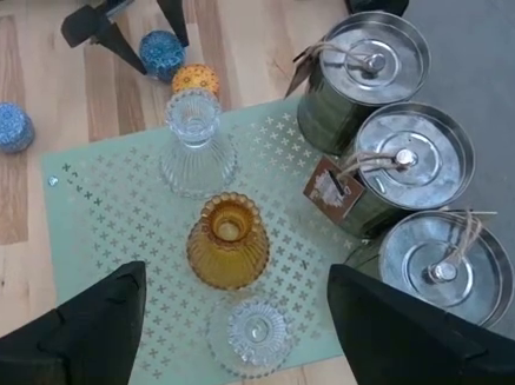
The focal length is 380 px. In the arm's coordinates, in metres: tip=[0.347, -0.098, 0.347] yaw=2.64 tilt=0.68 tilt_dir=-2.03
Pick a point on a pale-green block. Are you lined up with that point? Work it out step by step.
Pale-green block: at (119, 224)
Where the gripper would land if it went straight down: (223, 316)
Gap right in the image ≈ -0.091 m
Gap up in the image ≈ 0.078 m
Image right, in the arm's axes = (cos(yaw), sin(yaw)) = (cos(2.64), sin(2.64)) = (-0.877, 0.481)
Image up, in the arm's axes = (-sin(yaw), cos(yaw)) = (-0.481, -0.877)
Move = gap right × image right + gap up × image up = -0.091 × (-0.877, 0.481) + 0.078 × (-0.481, -0.877) = (0.042, -0.112) m
Target = tip + move = (0.347, -0.098) + (0.042, -0.112) = (0.389, -0.210) m
Distance to move = √(0.042² + (-0.112)²) = 0.120 m
Lined up (within 0.02 m)? 0.120 ≥ 0.02, so no
